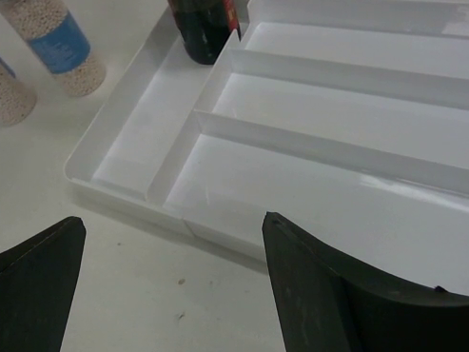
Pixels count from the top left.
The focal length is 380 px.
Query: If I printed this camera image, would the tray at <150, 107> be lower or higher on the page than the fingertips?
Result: higher
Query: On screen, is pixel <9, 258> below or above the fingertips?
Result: below
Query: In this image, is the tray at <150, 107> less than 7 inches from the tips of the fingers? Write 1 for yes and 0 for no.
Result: 0
